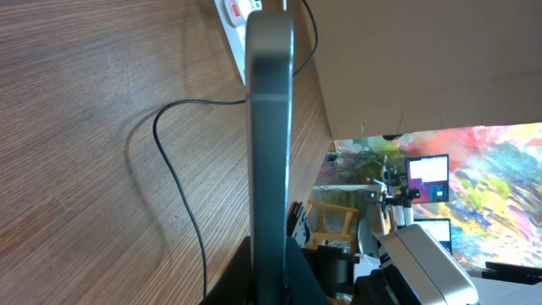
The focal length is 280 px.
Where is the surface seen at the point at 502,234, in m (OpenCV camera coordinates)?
(2.110, 0.735, 2.479)

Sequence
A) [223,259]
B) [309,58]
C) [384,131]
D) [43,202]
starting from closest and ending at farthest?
[43,202] → [223,259] → [309,58] → [384,131]

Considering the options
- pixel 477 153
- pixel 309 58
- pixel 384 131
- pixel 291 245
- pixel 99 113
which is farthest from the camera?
pixel 477 153

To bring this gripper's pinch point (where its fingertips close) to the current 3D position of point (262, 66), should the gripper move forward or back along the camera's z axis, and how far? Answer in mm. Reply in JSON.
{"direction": "back", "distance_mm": 46}

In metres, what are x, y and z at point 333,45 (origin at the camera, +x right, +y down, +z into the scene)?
(0.178, -0.312, 0.788)

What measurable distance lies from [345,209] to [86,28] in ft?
6.139

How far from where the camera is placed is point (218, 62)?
1.428ft

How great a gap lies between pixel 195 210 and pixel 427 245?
310 mm

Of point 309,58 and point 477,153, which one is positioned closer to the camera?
point 309,58

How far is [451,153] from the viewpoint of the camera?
2295 mm

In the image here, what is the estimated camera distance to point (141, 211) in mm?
305

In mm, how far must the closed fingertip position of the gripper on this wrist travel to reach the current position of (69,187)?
234

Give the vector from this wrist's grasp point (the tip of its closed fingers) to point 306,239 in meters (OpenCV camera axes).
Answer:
(0.083, 0.168, 0.552)

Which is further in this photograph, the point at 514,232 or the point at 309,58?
the point at 514,232

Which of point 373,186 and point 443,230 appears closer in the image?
point 373,186

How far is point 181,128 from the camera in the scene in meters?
0.363

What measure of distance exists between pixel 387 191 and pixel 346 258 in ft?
5.487

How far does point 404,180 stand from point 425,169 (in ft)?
0.621

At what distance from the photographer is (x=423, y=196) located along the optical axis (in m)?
2.329

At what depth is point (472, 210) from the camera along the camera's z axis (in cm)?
245.7

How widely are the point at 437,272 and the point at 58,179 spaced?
284 millimetres

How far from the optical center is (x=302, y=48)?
75.5 cm

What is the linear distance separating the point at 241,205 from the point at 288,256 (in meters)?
0.408

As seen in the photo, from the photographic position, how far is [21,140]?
0.708 feet

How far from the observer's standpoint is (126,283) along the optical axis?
0.286 metres

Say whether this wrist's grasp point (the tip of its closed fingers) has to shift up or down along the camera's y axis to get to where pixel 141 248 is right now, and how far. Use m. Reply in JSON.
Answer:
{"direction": "down", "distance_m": 0.072}

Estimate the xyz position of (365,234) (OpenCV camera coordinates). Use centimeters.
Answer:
(65.2, 55.9, 190.1)
